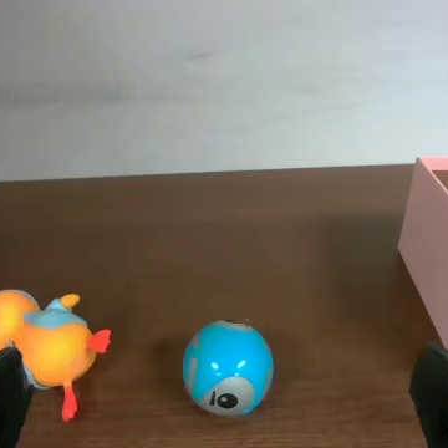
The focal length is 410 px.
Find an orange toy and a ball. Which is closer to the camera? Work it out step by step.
Orange toy: pixel (50, 335), depth ~ 27.3 cm
Ball: pixel (227, 355), depth ~ 24.4 cm
Comparison: 24.4 < 27.3
Closer: ball
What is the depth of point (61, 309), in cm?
29.3
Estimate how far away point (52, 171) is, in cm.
62.2
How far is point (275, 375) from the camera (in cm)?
29.5
